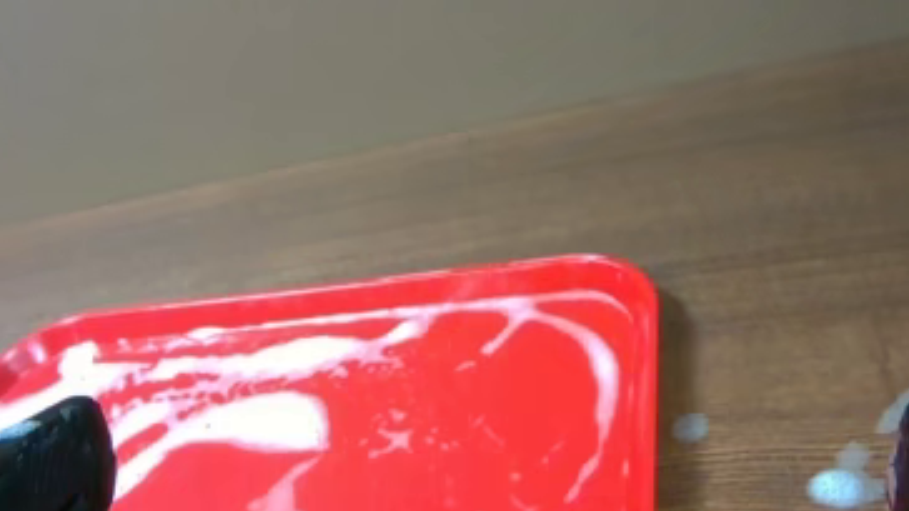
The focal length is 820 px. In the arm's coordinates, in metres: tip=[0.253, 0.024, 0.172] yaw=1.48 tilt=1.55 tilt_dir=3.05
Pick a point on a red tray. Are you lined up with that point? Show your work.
Red tray: at (384, 432)
Spot straight below the gripper: below the image
Error right in the image ≈ -0.107 m
Error up in the image ≈ 0.205 m
Image right, in the arm's axes = (cos(yaw), sin(yaw)) = (cos(1.48), sin(1.48)) = (0.091, 0.996)
Image up, in the arm's axes = (-sin(yaw), cos(yaw)) = (-0.996, 0.091)
Move = error right × image right + error up × image up = -0.107 × (0.091, 0.996) + 0.205 × (-0.996, 0.091) = (-0.214, -0.088) m
Goal = tip + move = (0.253, 0.024) + (-0.214, -0.088) = (0.039, -0.064) m
Distance to move = √((-0.214)² + (-0.088)²) = 0.231 m
Lined up (within 0.02 m)? 0.231 ≥ 0.02, so no
